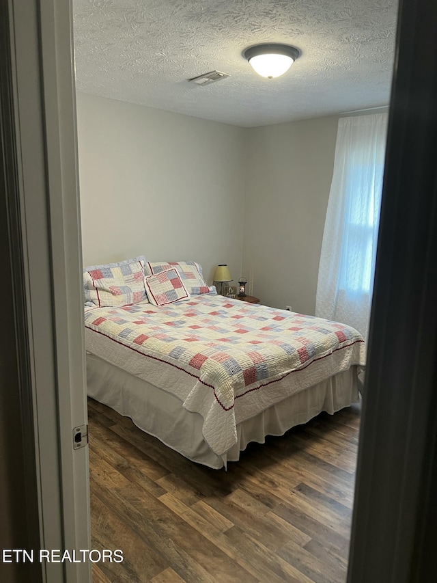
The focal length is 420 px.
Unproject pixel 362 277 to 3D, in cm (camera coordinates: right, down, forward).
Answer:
(140, -13, 408)

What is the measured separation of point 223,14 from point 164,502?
249cm

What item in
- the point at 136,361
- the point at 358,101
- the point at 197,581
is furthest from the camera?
the point at 358,101

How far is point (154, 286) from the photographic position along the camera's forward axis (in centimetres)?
396

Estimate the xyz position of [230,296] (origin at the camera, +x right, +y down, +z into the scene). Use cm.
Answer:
(14, 6, 489)

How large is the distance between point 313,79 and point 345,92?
1.48ft

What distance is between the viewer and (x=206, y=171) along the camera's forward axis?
4742 mm

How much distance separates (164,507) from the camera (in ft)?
7.08

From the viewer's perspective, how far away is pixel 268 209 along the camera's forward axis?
16.1 ft

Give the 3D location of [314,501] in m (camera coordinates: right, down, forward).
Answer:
(0.51, 1.11, 2.22)

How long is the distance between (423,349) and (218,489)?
220 cm

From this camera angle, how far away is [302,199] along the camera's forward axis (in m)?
4.57

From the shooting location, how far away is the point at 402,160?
384 millimetres

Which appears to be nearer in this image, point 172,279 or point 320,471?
point 320,471

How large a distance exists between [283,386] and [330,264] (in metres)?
2.00

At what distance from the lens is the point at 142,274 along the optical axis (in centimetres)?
397

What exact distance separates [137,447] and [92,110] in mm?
2866

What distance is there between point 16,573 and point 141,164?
11.9 feet

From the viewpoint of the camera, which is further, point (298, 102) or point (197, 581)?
point (298, 102)

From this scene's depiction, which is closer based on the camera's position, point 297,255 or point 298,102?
point 298,102

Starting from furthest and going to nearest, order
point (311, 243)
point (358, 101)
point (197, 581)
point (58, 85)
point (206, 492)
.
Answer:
point (311, 243), point (358, 101), point (206, 492), point (197, 581), point (58, 85)

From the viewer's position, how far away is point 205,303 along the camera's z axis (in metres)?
3.99

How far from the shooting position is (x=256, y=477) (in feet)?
7.97
